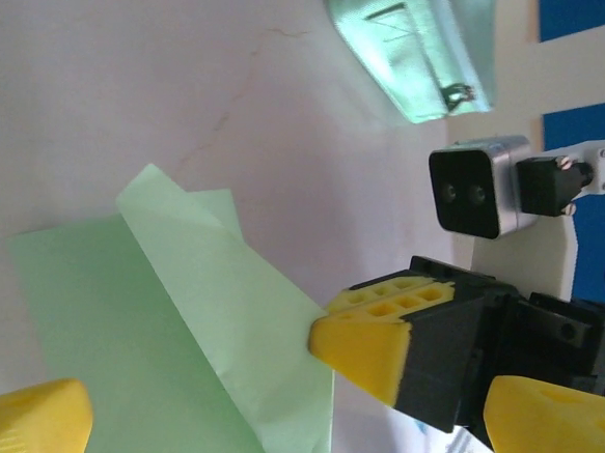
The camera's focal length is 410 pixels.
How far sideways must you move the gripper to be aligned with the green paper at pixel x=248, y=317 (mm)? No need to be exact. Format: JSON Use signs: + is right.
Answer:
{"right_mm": -14}
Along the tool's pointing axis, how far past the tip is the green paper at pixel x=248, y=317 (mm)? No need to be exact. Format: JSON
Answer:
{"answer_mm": 62}
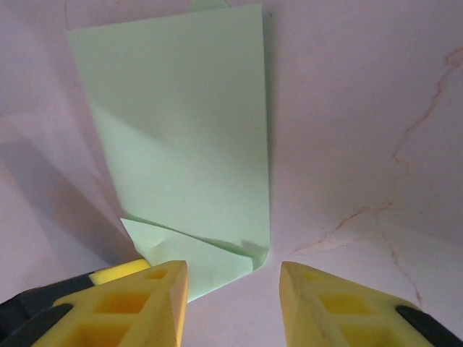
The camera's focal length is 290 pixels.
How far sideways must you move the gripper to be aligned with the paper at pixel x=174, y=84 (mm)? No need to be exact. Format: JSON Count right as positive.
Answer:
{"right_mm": -26}
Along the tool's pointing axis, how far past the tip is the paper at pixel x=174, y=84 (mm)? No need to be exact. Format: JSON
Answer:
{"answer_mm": 57}
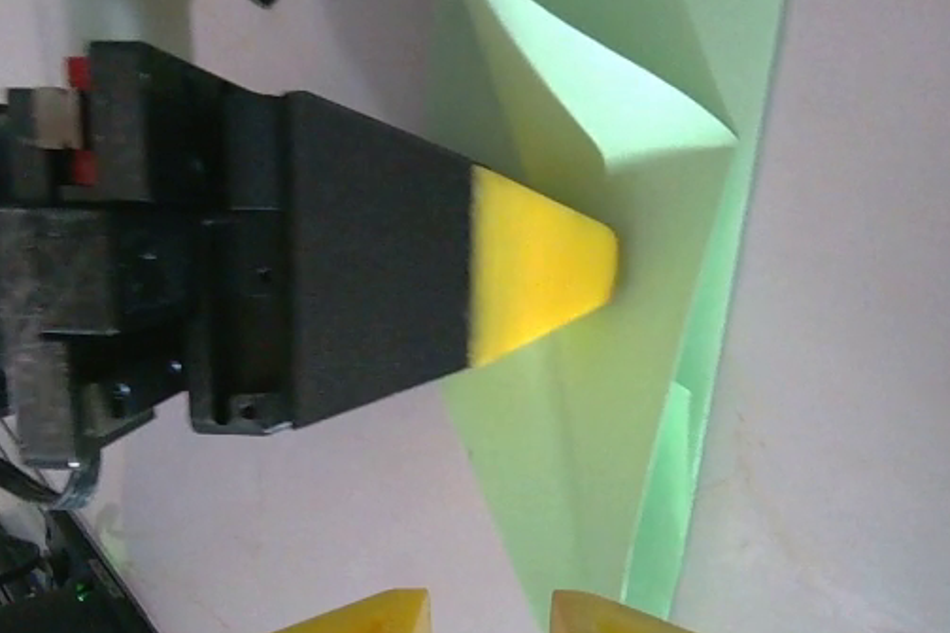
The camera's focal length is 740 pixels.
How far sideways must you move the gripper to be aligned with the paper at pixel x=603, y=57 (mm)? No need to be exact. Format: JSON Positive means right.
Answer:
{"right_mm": 23}
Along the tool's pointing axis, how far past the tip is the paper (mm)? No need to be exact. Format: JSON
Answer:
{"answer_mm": 98}
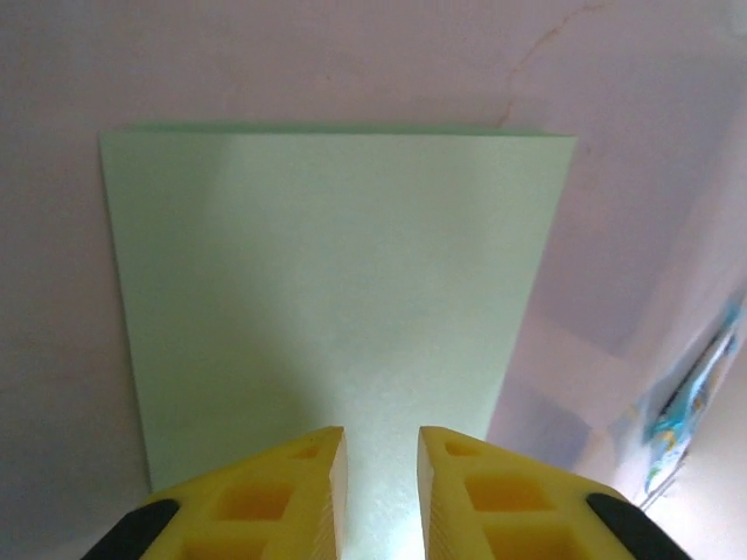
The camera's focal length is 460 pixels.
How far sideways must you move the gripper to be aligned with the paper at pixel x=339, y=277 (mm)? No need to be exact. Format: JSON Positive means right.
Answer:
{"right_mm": -9}
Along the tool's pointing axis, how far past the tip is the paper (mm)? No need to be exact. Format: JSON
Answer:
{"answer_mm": 14}
